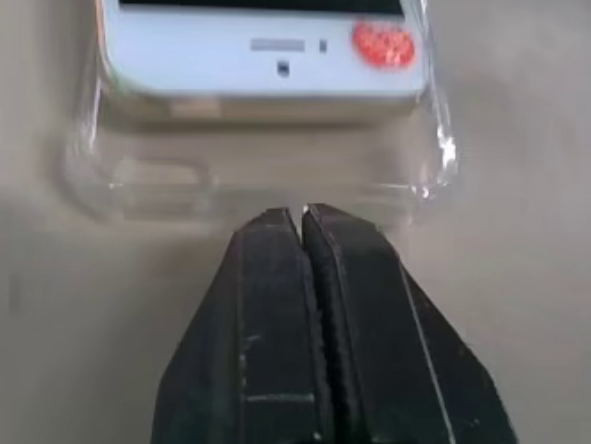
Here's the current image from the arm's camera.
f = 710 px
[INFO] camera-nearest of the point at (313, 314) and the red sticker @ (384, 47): the point at (313, 314)
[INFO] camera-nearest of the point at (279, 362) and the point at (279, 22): the point at (279, 362)
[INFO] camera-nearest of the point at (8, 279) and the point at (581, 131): the point at (8, 279)
